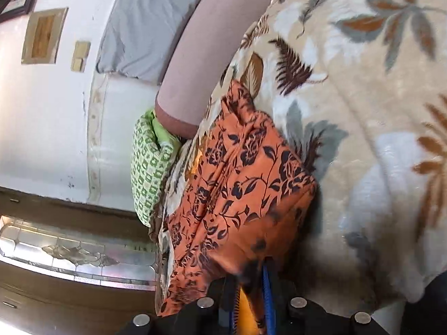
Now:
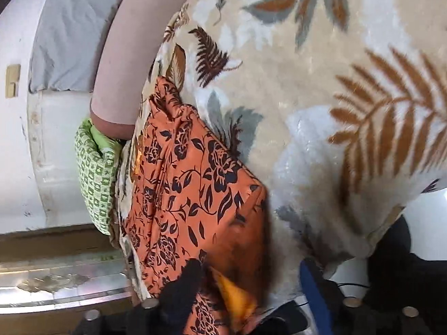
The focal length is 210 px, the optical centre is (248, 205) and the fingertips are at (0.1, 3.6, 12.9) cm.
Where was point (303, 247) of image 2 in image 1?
[365, 279]
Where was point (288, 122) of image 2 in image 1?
[374, 143]
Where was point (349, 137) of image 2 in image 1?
[434, 169]
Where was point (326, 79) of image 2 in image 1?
[414, 106]
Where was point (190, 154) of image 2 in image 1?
[259, 161]
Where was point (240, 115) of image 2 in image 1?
[323, 129]
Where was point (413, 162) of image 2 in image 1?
out of view
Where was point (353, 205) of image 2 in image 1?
[426, 241]
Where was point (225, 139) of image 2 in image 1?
[300, 152]
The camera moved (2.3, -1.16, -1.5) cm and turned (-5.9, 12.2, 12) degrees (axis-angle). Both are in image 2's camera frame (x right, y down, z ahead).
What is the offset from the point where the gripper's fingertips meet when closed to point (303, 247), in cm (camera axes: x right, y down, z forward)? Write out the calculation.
Same point in image 1: (365, 279)
Lens distortion: too large to triangulate
Estimated depth ≈ 18.6 cm
Right of the camera ≈ 5.1 cm
Down from the camera ≈ 3.9 cm
Offset = (right, down, depth) - fingertips = (5.1, 3.9, 18.6) - (0.1, 3.6, 12.9) = (5.0, 0.3, 5.7) cm
Would the fingertips close on that exact spot? no
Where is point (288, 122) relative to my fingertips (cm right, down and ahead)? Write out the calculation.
Same point in image 1: (374, 143)
Lens distortion: too large to triangulate
Estimated depth ≈ 17.6 cm
Right of the camera ≈ 3.5 cm
Down from the camera ≈ -7.5 cm
Offset = (right, down, depth) - fingertips = (3.5, -7.5, 17.6) - (0.1, 3.6, 12.9) = (3.4, -11.1, 4.7) cm
Would the fingertips close on that exact spot? no
